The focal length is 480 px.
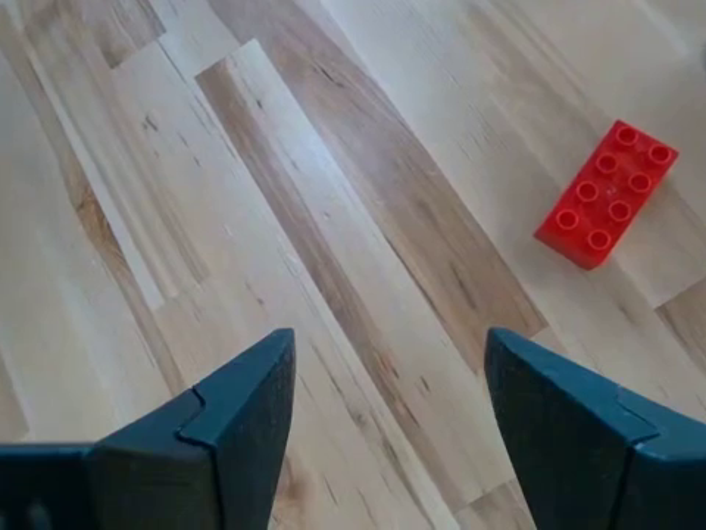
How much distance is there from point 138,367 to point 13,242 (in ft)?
0.383

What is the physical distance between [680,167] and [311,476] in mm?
239

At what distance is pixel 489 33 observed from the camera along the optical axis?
26.3cm

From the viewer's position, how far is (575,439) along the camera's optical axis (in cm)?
7.1

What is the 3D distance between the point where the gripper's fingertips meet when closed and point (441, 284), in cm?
13.9

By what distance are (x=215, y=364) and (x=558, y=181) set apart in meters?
0.203

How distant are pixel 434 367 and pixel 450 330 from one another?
0.79 inches

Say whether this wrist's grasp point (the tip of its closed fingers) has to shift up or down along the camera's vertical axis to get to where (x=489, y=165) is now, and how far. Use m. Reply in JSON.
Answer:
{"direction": "up", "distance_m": 0.071}

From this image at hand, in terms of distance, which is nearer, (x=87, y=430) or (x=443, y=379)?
(x=443, y=379)

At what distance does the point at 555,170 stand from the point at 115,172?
0.250 meters

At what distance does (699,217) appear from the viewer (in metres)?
0.230

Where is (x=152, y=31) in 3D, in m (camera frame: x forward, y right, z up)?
(0.299, -0.126, 0.147)

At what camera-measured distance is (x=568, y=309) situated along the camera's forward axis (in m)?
0.232

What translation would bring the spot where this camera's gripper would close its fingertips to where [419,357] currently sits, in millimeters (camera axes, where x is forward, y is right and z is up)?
(130, 23, -27)

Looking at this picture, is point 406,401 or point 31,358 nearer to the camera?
point 406,401

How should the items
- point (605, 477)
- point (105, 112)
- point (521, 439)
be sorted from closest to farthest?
point (605, 477)
point (521, 439)
point (105, 112)

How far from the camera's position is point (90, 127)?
0.294 m

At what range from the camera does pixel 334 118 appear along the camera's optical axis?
0.881 ft

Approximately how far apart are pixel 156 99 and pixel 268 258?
0.412 feet

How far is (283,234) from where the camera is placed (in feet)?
0.857

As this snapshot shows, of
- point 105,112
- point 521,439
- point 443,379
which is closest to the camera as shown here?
point 521,439

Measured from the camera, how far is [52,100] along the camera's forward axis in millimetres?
302

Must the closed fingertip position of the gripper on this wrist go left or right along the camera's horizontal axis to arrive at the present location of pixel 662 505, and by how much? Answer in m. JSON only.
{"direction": "right", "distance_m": 0.025}

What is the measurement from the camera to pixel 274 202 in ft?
0.870

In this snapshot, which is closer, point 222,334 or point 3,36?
point 222,334

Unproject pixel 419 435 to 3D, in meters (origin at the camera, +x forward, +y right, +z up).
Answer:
(0.233, 0.033, -0.083)

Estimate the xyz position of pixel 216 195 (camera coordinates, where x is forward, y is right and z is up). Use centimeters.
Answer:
(27.2, -7.7, 4.0)
